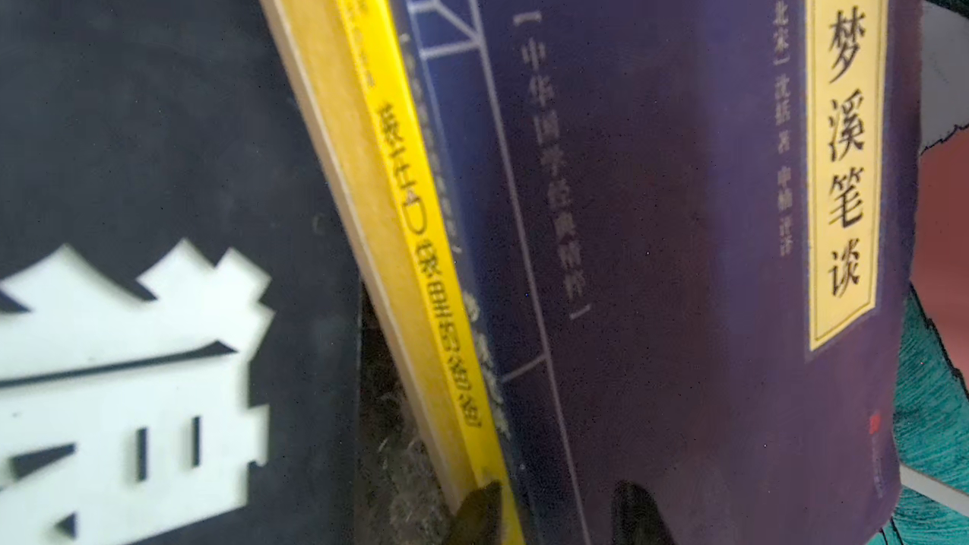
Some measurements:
Which way should I slide the picture under the crop box to centre the dark book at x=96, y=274, left or right?

Right.

If the hand sits mid-frame, which side of it, left or right, has less room to spare because of the dark book?

Left.

